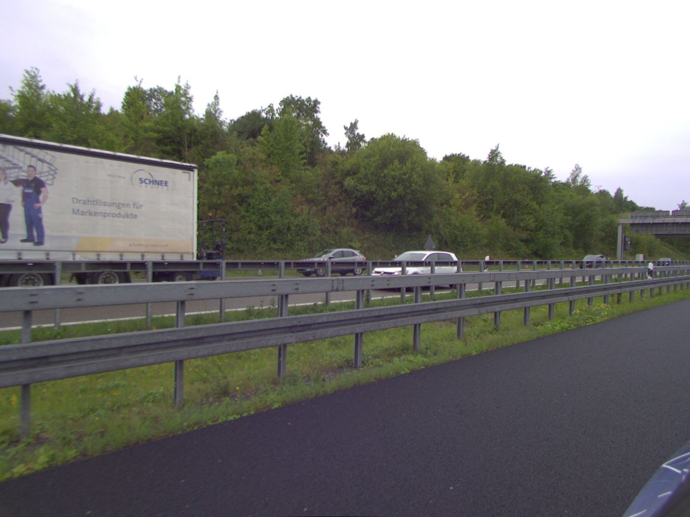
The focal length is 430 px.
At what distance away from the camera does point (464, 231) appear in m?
44.9

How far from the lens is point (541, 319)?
10.3m

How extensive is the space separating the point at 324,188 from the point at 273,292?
37459 millimetres

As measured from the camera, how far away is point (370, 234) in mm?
39729

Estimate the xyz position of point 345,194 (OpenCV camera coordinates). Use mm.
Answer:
(-12, -5791, 39967)

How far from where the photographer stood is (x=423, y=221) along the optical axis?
139 ft

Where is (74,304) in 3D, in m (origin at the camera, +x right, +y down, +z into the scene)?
(-2.33, 0.38, 3.62)

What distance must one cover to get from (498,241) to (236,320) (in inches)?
1890

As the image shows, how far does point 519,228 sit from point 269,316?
4969cm

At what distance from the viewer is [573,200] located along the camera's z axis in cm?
7093

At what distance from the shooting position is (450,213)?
4471 centimetres

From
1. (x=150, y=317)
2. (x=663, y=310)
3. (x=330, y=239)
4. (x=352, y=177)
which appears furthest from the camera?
(x=352, y=177)

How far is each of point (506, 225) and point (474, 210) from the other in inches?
165

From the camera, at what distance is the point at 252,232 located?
102ft

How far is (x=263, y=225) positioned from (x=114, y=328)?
25.6m

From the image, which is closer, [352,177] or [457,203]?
[352,177]

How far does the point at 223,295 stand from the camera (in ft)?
15.1

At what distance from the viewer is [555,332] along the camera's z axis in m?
8.77

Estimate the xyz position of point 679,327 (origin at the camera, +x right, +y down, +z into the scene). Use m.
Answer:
(7.11, 1.40, 9.34)

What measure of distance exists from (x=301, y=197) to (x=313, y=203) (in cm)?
256

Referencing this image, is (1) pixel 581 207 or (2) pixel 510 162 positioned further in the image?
(1) pixel 581 207

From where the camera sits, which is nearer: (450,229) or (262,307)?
(262,307)

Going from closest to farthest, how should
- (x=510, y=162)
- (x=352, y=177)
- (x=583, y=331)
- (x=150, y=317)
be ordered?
(x=150, y=317) < (x=583, y=331) < (x=352, y=177) < (x=510, y=162)
